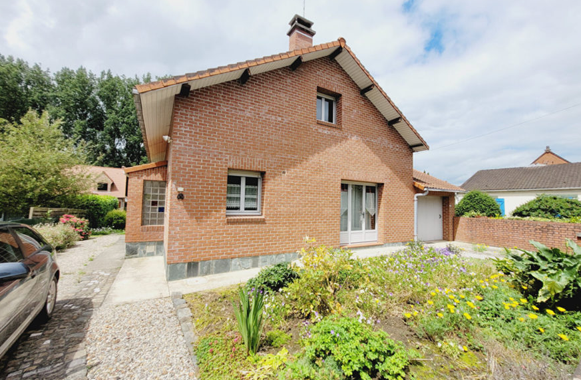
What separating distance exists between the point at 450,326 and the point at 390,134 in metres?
7.68

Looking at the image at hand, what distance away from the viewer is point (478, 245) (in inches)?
332

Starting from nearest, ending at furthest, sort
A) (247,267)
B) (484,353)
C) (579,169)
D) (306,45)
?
(484,353) → (247,267) → (306,45) → (579,169)

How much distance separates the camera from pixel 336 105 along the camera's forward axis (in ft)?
27.8

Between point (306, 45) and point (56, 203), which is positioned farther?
point (56, 203)

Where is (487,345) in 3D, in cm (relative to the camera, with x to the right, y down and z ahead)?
(225, 178, 266)

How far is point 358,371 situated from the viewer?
231cm

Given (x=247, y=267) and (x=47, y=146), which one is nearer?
(x=247, y=267)

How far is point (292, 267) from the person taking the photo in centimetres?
435

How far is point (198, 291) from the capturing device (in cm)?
471

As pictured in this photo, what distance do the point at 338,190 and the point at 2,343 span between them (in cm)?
722

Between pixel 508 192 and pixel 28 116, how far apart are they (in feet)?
121

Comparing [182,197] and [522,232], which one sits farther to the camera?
[522,232]

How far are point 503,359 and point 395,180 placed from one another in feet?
24.1

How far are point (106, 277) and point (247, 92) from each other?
6020 mm

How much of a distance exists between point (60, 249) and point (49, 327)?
8322 millimetres

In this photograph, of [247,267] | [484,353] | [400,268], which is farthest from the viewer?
[247,267]

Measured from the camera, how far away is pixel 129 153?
113ft

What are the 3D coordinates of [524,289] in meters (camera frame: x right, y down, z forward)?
(3.96, 1.68, 3.95)

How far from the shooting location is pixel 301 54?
6.80 metres

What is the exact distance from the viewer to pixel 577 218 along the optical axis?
9.43 metres

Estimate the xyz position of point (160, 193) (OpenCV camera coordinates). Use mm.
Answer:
(-4991, 156, 9044)

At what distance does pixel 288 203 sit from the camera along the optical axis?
6.87 m
